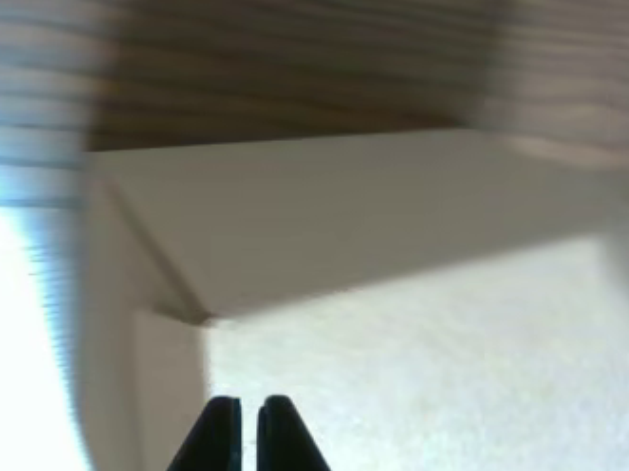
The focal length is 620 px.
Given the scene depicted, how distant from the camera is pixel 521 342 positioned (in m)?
0.210

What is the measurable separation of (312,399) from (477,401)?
0.068 metres

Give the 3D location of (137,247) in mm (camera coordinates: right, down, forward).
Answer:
(-49, 3, 168)

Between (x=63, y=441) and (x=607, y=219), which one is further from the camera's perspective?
(x=63, y=441)

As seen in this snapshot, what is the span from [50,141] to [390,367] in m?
0.128

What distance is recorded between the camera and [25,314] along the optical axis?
0.724 ft

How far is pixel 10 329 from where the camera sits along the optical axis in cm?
22.0

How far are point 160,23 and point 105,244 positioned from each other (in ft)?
0.247

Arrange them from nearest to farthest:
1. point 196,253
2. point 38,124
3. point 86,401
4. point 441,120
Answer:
point 196,253
point 38,124
point 86,401
point 441,120

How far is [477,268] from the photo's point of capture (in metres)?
0.184

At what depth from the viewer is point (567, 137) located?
14.40 inches

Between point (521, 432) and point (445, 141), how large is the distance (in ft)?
0.417

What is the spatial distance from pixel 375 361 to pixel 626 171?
32.6cm

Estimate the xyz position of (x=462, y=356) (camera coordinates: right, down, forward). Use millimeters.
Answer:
(44, 36, 194)

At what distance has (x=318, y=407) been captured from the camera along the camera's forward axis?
0.525ft

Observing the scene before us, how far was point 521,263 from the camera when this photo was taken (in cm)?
19.6

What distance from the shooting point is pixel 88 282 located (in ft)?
0.741

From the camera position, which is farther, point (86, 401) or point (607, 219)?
point (86, 401)

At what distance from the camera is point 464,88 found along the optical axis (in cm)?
29.6

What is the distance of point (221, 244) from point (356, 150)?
10.4 centimetres

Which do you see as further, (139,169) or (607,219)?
(607,219)

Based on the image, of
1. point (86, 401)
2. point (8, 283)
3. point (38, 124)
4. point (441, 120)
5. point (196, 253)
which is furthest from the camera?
point (441, 120)

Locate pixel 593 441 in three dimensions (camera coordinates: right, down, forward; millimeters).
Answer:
(102, 76, 242)
